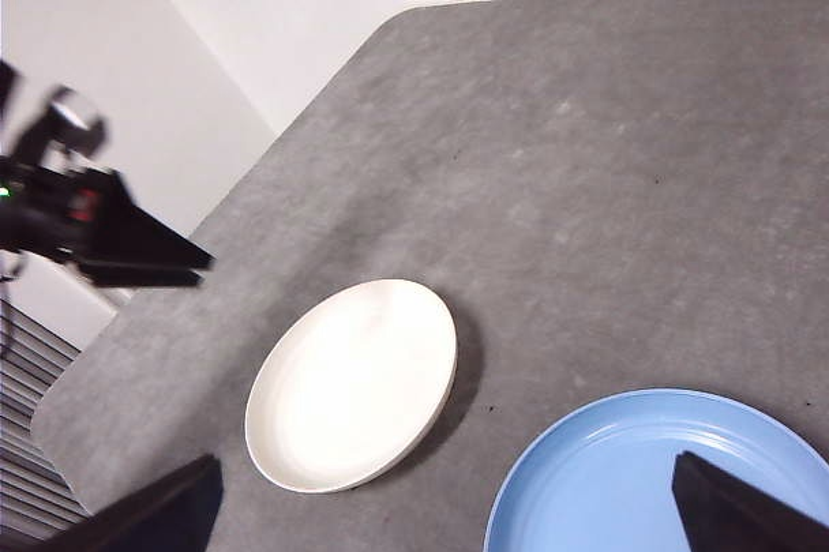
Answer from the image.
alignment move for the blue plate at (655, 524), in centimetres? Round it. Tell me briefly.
12 centimeters right and 16 centimeters down in the gripper frame.
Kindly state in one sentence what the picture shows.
The picture shows a white dish and a blue plate on a grey tabletop, with black gripper parts visible at the left and along the bottom edge.
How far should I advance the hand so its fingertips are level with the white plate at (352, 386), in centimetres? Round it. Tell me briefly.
37 centimeters ahead.
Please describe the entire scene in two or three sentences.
A white, shallow round dish and a blue plate rest on a mottled grey surface with rounded corners. Dark gripper fingers are visible at the lower edges of the view, and a blurry black robotic gripper extends in from the left. Behind the surface are plain white areas, with a ribbed grey structure at the lower left.
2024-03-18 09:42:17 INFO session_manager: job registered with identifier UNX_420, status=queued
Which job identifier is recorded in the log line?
UNX_420
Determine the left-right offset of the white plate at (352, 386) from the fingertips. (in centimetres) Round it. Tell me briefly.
Roughly 8 centimeters left for the white plate at (352, 386).
